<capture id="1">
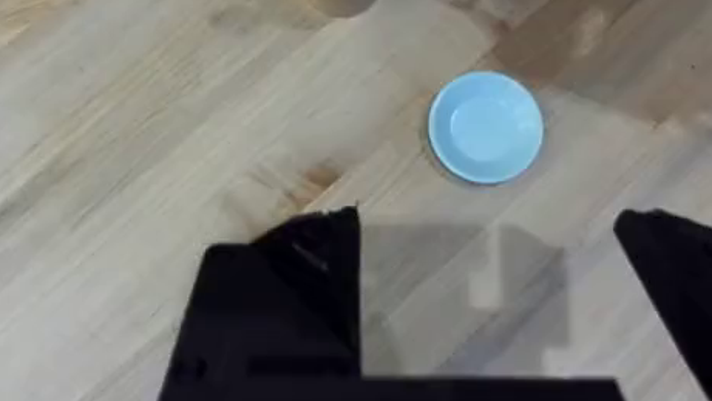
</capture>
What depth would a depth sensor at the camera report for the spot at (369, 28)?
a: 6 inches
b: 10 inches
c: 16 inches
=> c
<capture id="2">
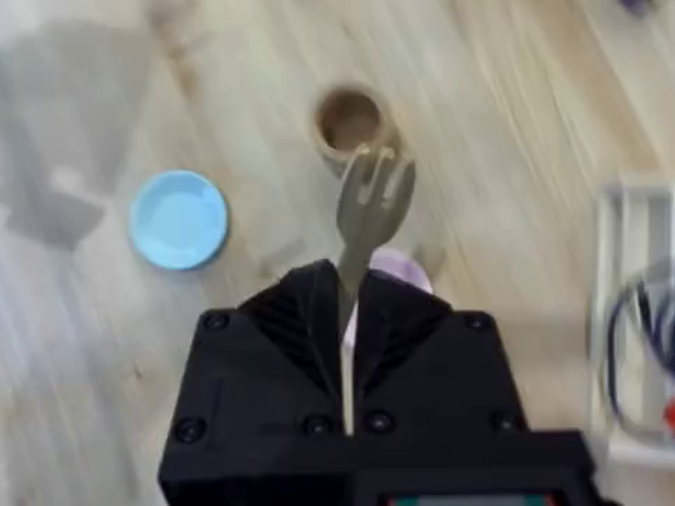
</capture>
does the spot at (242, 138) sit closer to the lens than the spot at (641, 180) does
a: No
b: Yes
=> a
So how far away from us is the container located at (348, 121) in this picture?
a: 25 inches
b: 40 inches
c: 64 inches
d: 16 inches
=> d
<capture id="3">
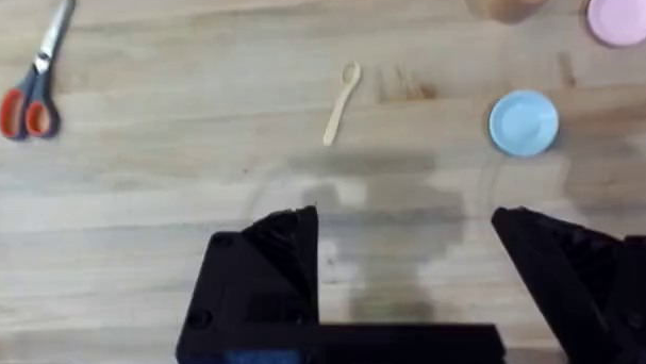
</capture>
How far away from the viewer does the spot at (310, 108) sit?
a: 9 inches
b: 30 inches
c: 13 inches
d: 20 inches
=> d
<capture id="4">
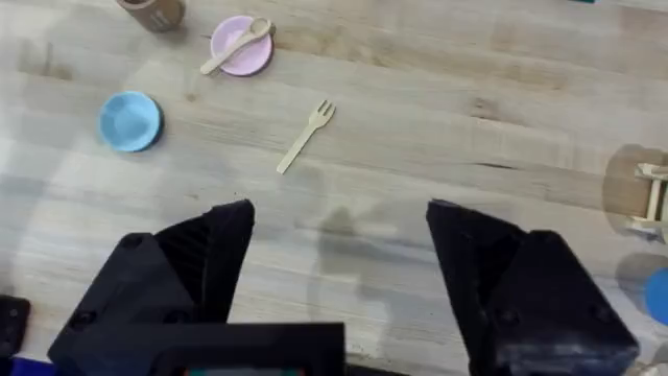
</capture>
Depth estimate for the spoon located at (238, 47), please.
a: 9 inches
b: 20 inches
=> b
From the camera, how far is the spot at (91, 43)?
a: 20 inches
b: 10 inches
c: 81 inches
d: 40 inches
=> a
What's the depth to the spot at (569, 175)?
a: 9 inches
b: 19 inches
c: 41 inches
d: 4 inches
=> b
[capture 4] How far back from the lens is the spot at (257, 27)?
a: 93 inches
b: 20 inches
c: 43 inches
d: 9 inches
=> b
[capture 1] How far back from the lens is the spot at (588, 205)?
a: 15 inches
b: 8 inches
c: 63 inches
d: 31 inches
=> a
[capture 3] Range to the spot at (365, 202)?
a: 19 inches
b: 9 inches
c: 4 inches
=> a
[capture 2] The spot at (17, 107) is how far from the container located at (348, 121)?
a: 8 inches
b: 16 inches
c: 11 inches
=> c
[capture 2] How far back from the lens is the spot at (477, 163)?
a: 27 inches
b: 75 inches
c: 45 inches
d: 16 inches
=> d
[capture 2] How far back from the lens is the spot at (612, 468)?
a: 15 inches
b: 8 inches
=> a
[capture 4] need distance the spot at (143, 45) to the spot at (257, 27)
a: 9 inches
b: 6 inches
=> b
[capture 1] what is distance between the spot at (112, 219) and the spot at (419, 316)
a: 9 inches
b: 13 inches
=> a
